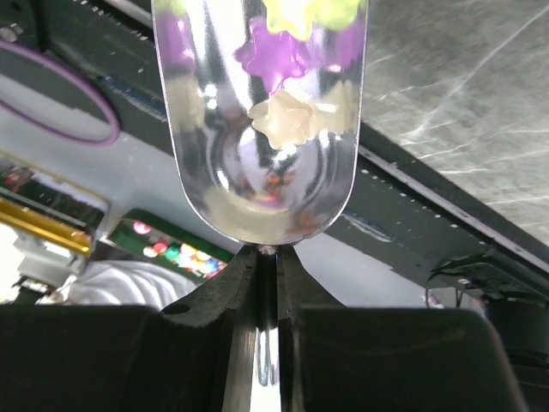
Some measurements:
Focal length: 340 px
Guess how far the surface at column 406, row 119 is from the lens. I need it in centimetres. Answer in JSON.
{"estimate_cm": 21.8}
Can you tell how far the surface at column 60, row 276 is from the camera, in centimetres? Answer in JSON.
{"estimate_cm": 83.6}
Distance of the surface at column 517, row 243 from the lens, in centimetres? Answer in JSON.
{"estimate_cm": 30.6}
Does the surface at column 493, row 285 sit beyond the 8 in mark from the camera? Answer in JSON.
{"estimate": true}
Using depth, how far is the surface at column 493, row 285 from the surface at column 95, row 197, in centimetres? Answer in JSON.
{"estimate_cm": 51.3}
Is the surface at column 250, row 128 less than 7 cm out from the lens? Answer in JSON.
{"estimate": false}
